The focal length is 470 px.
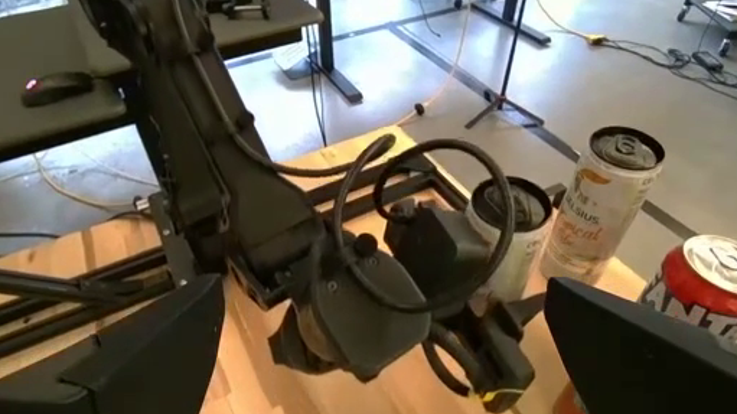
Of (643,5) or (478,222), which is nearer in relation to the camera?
(478,222)

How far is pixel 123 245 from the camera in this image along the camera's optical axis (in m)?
0.695

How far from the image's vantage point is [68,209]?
2.015 meters

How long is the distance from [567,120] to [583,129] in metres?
0.101

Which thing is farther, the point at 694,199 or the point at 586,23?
the point at 586,23

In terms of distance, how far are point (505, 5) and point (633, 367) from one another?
3605 millimetres

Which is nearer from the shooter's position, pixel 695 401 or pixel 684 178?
pixel 695 401

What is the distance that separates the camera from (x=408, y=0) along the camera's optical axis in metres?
3.616

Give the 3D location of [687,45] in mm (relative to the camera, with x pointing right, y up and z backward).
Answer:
(2048, 1041, -3058)

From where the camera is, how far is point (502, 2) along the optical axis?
350.9 centimetres

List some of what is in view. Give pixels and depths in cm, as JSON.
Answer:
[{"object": "white can", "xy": [525, 258], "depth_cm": 34.4}, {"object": "red can", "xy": [711, 293], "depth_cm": 31.7}]

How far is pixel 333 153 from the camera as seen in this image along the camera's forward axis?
0.861 m

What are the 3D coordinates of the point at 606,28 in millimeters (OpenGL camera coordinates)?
(1630, 1229, -3252)

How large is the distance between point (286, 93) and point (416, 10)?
138.1 centimetres

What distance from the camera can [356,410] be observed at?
1.707ft

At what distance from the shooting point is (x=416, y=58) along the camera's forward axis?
2976mm

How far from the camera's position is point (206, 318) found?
93mm

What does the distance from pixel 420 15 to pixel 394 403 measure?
3.333 meters
